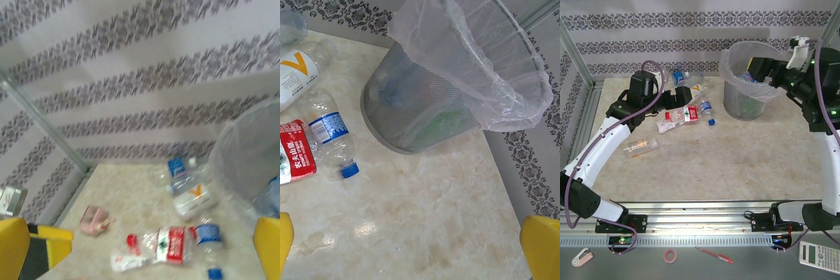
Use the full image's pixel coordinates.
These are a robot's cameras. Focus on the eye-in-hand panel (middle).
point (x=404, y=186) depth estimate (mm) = 487
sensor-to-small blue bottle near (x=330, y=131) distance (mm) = 370
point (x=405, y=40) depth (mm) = 323
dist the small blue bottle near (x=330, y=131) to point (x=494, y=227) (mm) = 503
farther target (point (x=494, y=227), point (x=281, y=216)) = point (x=494, y=227)
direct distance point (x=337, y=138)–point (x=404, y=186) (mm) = 183
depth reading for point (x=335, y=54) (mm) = 464
